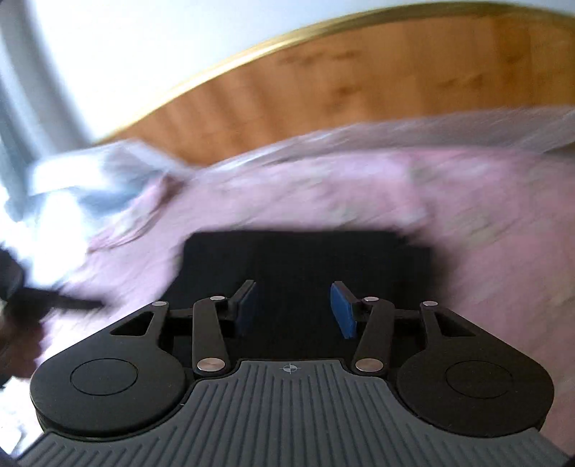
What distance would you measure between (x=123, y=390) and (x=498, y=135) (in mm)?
441

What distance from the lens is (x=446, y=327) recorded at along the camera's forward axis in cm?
7.9

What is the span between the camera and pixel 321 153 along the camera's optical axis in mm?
419

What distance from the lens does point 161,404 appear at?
0.043 meters

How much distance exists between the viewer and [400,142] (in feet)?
1.158

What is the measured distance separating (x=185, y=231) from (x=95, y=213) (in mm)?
468

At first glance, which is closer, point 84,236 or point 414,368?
point 414,368

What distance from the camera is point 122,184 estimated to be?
0.632m

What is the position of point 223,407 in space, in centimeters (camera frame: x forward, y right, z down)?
(4.5, -1.4, 3.4)

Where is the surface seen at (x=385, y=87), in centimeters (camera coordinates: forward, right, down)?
(30.7, 12.6, -20.9)

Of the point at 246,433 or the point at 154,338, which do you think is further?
the point at 154,338

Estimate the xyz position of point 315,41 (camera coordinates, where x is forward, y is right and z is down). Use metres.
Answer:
(0.297, 0.032, -0.276)

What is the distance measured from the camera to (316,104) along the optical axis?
1.195ft

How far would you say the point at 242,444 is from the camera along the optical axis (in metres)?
0.037

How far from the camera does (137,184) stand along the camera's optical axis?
0.620 m

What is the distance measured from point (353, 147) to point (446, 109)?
157 mm

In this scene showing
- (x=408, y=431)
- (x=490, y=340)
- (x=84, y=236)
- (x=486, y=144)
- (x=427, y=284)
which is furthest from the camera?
(x=84, y=236)

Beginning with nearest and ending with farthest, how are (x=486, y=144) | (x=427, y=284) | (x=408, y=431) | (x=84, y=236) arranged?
1. (x=408, y=431)
2. (x=427, y=284)
3. (x=486, y=144)
4. (x=84, y=236)

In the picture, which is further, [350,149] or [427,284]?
[350,149]

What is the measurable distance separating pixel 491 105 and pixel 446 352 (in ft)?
1.202

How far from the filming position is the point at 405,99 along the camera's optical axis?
0.308 m

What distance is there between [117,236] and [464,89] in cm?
73.6

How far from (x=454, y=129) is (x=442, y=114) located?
29 millimetres
